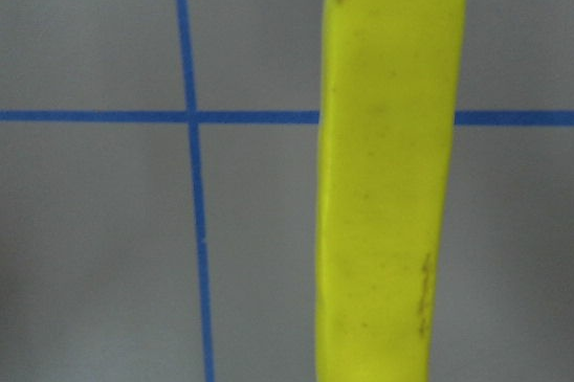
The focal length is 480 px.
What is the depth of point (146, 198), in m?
0.418
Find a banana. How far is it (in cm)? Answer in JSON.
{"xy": [392, 16], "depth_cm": 10.4}
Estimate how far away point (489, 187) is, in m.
0.323
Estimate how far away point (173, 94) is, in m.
0.390
